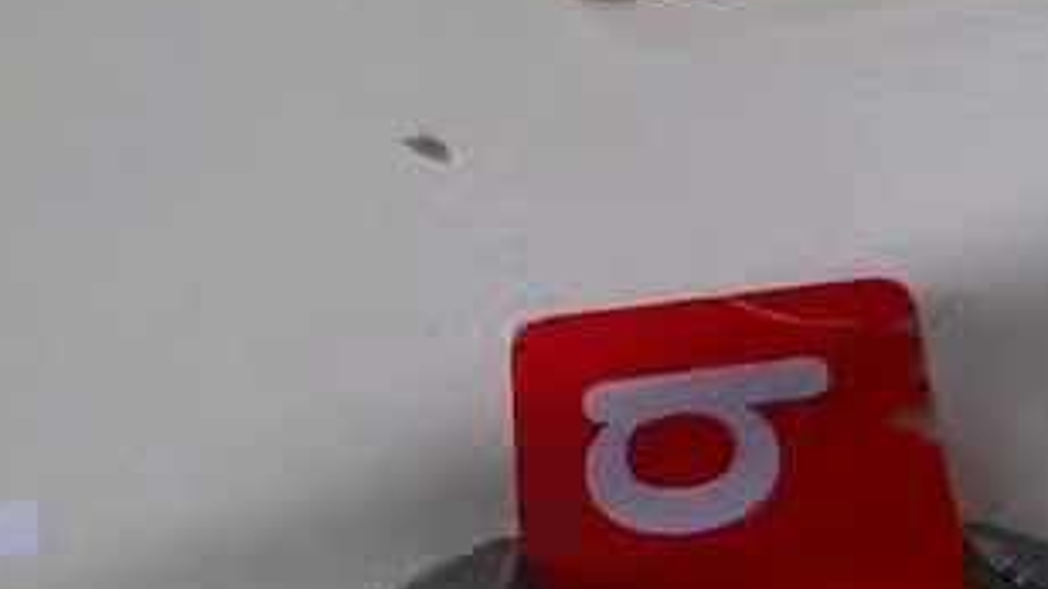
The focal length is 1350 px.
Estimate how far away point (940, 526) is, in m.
0.09
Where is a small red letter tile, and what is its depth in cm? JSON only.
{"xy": [729, 464], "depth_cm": 9.5}
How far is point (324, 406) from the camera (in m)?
0.11
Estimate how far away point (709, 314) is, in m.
0.10
